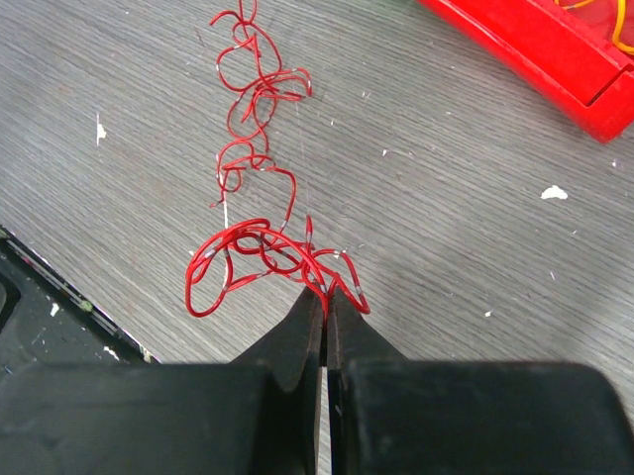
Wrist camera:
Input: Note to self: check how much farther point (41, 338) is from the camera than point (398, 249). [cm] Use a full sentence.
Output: Along the depth axis, point (41, 338) lies beyond point (398, 249) by 8.3 cm.
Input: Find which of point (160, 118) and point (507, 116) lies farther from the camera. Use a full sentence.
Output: Between point (160, 118) and point (507, 116), the object deeper in the scene is point (160, 118).
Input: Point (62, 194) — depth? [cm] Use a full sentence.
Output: The camera is separated from point (62, 194) by 30.4 cm.
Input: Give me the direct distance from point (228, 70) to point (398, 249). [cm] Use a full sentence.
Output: The actual distance between point (228, 70) and point (398, 249) is close to 15.0 cm.
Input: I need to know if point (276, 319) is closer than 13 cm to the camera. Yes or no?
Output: no
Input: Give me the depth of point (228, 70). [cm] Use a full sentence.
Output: Measured from the camera, point (228, 70) is 26.2 cm away.
